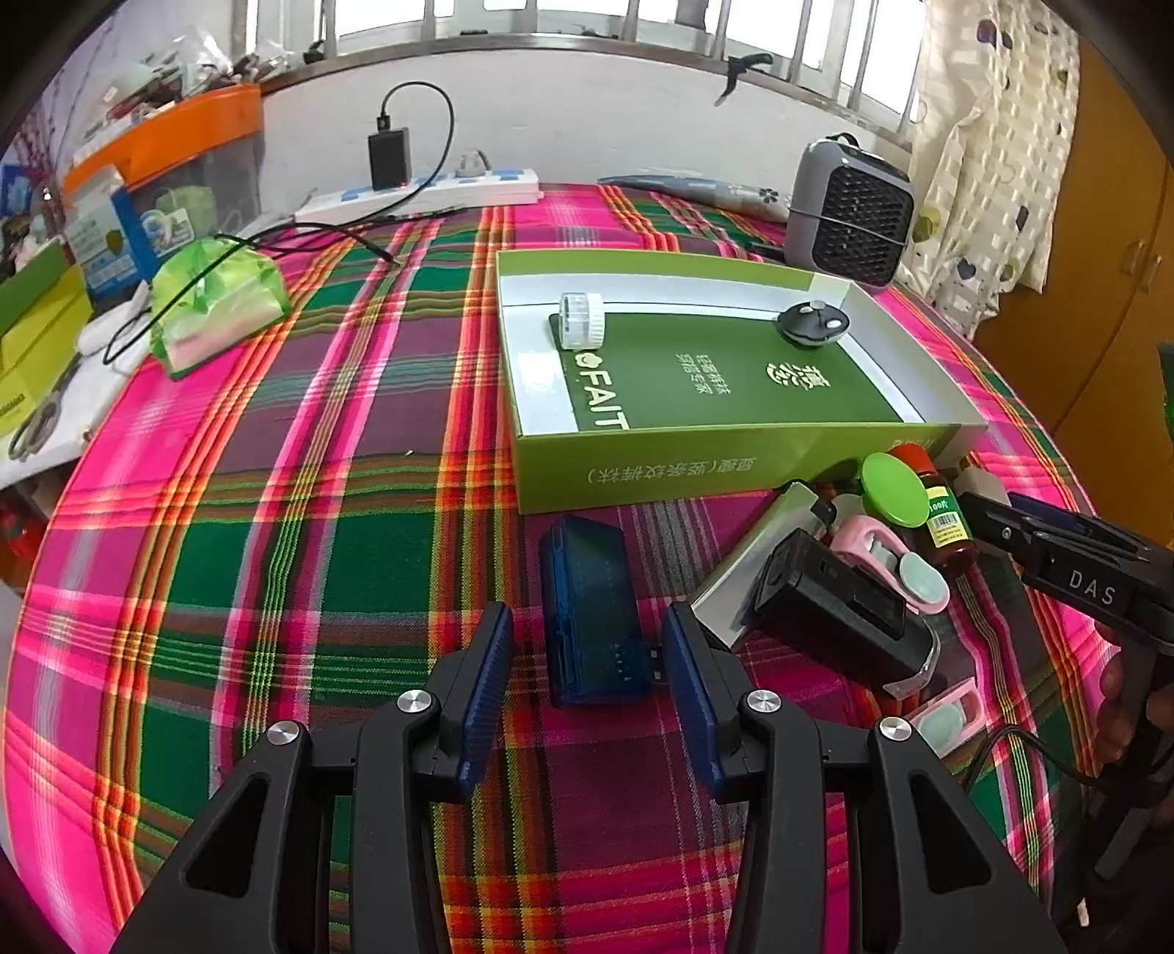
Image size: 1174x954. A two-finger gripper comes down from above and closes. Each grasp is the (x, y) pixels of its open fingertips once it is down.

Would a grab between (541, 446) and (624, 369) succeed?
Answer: No

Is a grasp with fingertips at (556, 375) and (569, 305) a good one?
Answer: Yes

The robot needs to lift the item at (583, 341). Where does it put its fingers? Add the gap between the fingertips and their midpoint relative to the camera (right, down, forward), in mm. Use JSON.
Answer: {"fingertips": [[541, 365], [611, 314]], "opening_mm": 60, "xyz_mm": [-3, -77, 206]}

